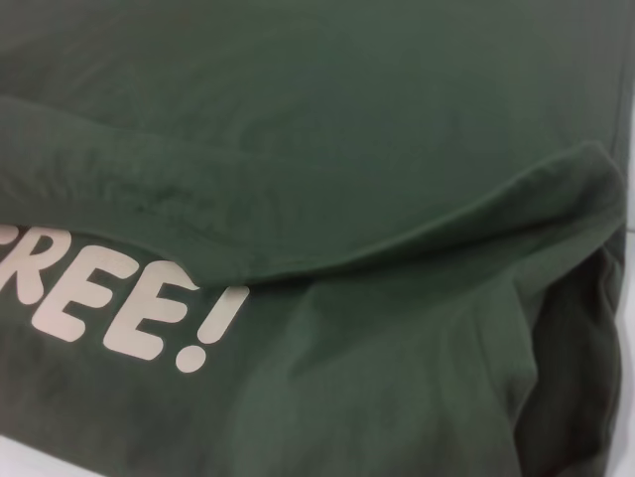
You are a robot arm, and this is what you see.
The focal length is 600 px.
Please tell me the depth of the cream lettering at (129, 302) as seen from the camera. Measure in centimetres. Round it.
30 centimetres.

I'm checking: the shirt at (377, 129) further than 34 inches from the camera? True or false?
False.

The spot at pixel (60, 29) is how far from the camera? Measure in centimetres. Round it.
47 centimetres.

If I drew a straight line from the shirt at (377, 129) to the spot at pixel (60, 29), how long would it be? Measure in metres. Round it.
0.28 metres.

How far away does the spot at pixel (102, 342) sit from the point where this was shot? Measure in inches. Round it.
11 inches.

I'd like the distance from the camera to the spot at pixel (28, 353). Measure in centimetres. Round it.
29 centimetres.

